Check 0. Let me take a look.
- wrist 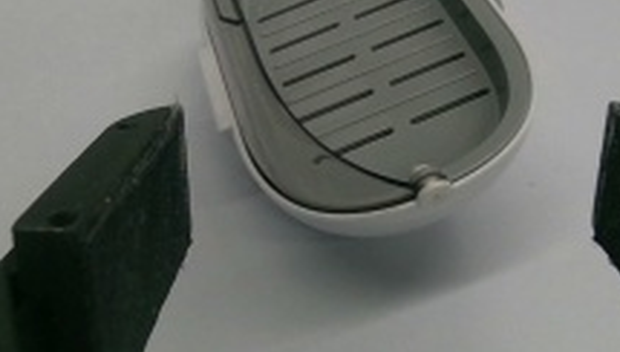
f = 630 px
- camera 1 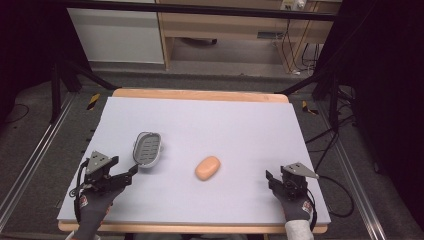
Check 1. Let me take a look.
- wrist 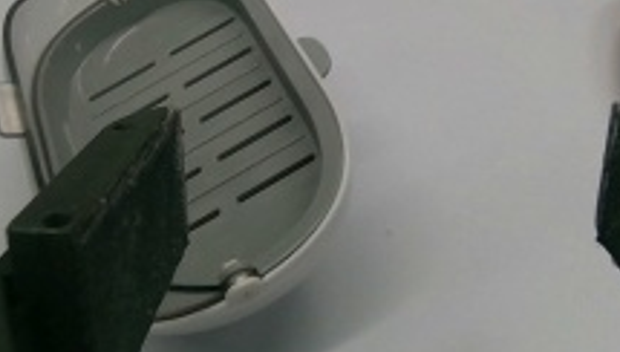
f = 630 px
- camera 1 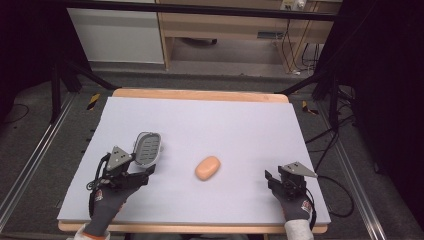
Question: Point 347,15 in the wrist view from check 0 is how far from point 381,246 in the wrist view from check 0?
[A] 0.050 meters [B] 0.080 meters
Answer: [B] 0.080 meters

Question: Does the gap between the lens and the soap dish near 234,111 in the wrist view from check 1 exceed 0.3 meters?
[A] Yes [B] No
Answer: [B] No

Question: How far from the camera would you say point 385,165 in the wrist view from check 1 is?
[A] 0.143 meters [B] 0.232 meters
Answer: [B] 0.232 meters

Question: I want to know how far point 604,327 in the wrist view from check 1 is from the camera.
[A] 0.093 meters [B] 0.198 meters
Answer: [B] 0.198 meters

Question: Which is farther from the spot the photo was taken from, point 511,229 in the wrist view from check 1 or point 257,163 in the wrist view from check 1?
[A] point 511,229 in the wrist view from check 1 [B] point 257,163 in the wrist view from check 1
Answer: [A] point 511,229 in the wrist view from check 1

